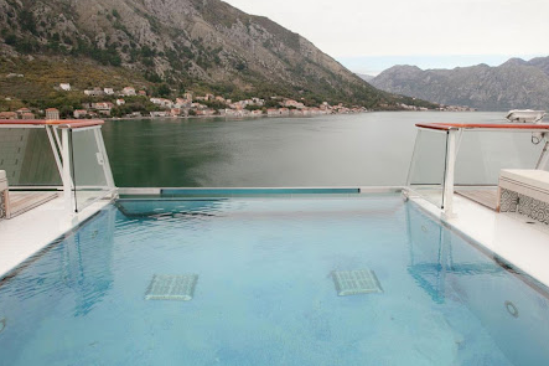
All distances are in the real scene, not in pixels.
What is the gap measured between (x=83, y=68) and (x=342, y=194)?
68.9 m

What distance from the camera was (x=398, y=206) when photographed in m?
6.52

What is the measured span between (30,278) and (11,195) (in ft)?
12.2

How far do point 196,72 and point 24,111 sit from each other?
151ft

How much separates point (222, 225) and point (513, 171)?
4.54 metres

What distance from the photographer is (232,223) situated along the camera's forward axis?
572cm

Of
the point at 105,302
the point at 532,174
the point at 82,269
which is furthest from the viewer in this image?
the point at 532,174

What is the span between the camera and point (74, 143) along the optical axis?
5.76 metres

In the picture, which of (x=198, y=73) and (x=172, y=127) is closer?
(x=172, y=127)

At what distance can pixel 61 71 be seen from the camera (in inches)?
2340

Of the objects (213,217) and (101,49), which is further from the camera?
(101,49)

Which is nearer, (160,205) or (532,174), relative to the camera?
(532,174)

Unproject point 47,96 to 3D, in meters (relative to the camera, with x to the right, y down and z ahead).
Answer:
(-26.89, -10.47, 46.76)

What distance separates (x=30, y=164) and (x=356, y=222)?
582 cm

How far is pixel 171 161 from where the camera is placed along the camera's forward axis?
28175 mm

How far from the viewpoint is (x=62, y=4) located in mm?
73244

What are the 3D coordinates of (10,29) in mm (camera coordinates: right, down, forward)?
(-41524, -24494, 62120)

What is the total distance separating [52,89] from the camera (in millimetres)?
49529

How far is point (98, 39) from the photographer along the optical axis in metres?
71.0

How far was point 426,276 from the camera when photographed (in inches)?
155

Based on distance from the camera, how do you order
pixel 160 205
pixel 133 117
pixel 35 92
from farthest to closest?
pixel 133 117, pixel 35 92, pixel 160 205

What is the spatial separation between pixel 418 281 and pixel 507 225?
86.1 inches

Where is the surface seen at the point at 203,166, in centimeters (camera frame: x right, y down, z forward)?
(-490, -118, 2713)
